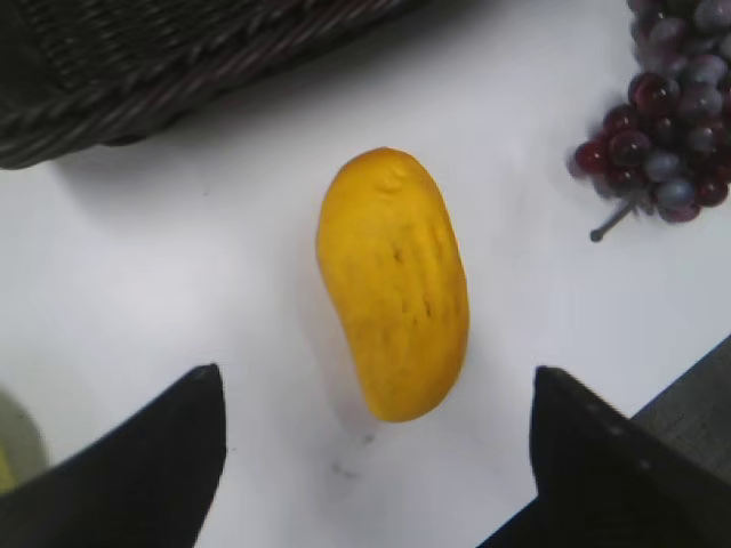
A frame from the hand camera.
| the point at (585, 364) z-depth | 30.3 centimetres |
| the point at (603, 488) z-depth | 8.7 centimetres |
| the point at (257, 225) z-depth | 28.6 centimetres |
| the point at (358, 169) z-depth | 24.7 centimetres |
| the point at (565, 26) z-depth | 32.6 centimetres |
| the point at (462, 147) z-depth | 30.8 centimetres |
